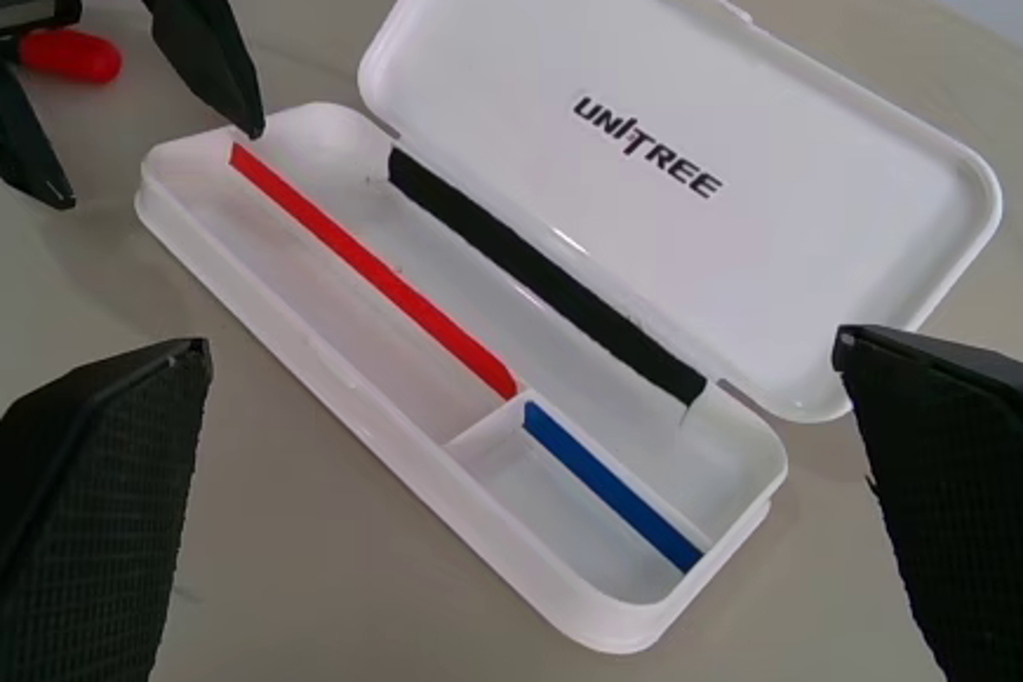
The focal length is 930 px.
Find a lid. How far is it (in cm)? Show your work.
Location: (753, 205)
Opposite edges: (590, 288), (750, 24)
Size in pixels = √((750 − 590)² + (288 − 24)²) = 309 px
Actual size ≈ 8.5 cm
Depth = focal length × actual size ÷ size in pixels = 930 × 8.5 ÷ 309 = 25.6 cm
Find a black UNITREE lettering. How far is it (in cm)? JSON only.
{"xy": [690, 175], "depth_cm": 25.7}
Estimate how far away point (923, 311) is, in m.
0.225
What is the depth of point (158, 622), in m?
0.085
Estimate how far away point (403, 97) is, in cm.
29.9
